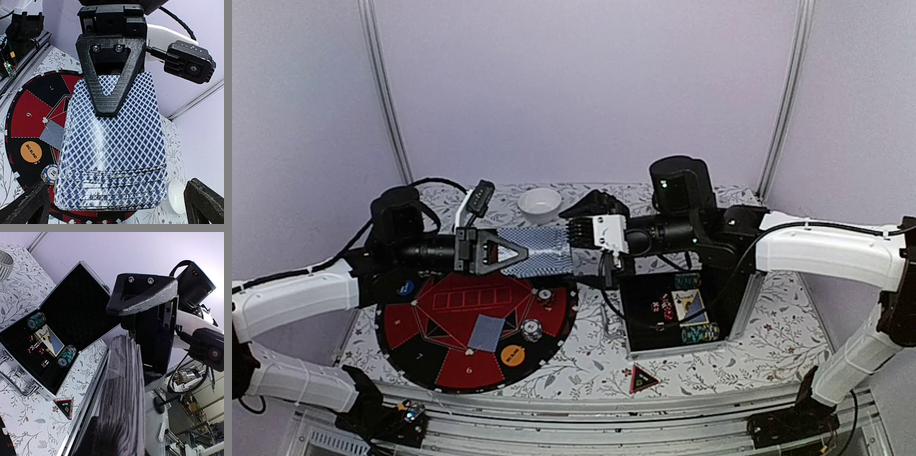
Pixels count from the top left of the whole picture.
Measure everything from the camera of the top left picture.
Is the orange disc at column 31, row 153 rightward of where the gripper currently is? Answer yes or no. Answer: No.
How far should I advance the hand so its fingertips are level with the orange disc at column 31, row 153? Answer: Roughly 7.0 inches.
